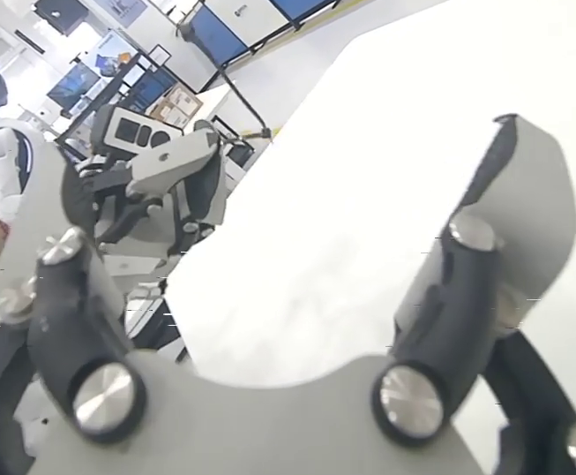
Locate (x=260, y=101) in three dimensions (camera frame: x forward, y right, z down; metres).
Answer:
(3.166, -0.206, -1.141)

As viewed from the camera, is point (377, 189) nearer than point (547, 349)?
No

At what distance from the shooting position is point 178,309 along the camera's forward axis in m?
0.608

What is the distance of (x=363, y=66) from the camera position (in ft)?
1.986

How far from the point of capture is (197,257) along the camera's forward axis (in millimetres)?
662

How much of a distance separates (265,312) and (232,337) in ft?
0.170

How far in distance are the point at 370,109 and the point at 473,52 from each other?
0.469 ft

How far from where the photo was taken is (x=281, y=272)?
1.515 ft

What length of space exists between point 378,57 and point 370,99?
0.360ft

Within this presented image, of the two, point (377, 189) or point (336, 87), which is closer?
point (377, 189)

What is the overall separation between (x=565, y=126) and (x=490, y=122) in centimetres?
6.5

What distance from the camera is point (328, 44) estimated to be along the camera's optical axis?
273.3 cm

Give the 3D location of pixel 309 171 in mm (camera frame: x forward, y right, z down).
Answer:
(542, 32, -94)

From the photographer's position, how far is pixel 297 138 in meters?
0.636

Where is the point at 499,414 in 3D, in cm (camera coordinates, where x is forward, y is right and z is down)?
(23.5, 10.7, 8.3)

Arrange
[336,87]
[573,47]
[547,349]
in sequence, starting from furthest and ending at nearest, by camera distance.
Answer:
[336,87] > [573,47] > [547,349]

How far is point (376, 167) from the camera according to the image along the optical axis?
43.4 centimetres

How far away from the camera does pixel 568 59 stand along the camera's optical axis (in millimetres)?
313

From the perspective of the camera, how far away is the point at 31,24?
4.654 metres

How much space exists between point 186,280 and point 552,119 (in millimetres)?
516

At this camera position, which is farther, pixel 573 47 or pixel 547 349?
pixel 573 47

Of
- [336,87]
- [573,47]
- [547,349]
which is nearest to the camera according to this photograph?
[547,349]

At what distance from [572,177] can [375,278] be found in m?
0.160
